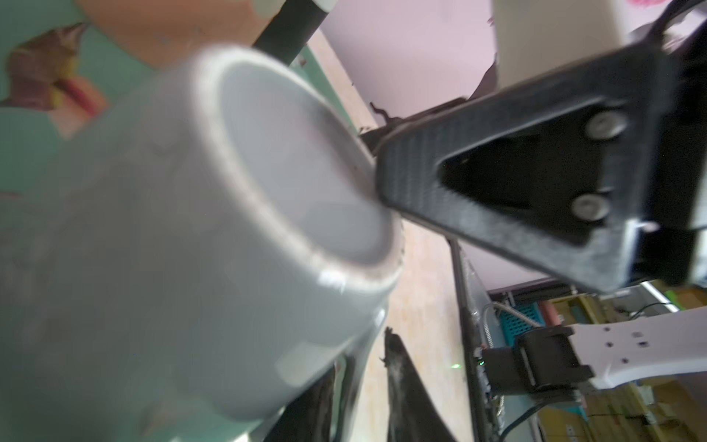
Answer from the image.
**Question:** Is the point at (379, 390) nearer to the camera than the point at (556, 348), or the other way round?
**Answer:** The point at (379, 390)

**Question:** Which sits further from the lens, the point at (414, 68) or the point at (607, 241)?
**Answer:** The point at (414, 68)

**Question:** What's the camera-distance offset of the point at (644, 364) beyond the point at (551, 275)? No need to be exact.
**Answer:** 208 millimeters

**Question:** In this picture, how far from the camera is the point at (478, 228)? No need to be exact.
**Answer:** 75 millimeters

